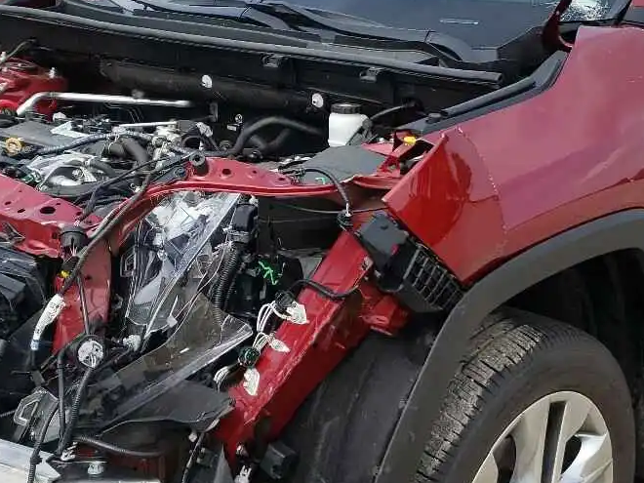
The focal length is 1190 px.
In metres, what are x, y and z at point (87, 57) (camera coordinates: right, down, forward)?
(-0.66, -0.52, 3.38)

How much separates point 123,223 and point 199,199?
219mm

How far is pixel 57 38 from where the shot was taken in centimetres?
338

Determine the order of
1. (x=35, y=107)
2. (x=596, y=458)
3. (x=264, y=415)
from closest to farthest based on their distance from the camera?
(x=264, y=415)
(x=596, y=458)
(x=35, y=107)

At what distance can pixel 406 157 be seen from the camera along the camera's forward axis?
2208mm

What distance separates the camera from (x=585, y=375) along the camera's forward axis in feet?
8.50

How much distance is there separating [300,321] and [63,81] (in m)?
1.66

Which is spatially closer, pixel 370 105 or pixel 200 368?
pixel 200 368

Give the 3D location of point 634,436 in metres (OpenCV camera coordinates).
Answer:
(0.75, 0.47, 2.84)

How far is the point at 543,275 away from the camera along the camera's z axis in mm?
2408

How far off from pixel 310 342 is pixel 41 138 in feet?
3.73

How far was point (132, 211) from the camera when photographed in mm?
2261

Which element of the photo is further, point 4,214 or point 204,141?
point 204,141

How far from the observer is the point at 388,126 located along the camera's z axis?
267 cm

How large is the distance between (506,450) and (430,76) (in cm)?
82

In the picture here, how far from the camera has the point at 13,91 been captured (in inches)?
136

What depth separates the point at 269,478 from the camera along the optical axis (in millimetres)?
2236

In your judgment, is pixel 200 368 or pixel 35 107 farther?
pixel 35 107

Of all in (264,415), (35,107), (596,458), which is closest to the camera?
(264,415)

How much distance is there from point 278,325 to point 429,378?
31 centimetres

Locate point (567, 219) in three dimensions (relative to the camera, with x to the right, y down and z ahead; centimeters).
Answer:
(50, -5, 244)

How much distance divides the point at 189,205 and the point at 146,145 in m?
0.49

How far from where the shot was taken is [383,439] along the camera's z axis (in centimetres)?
217
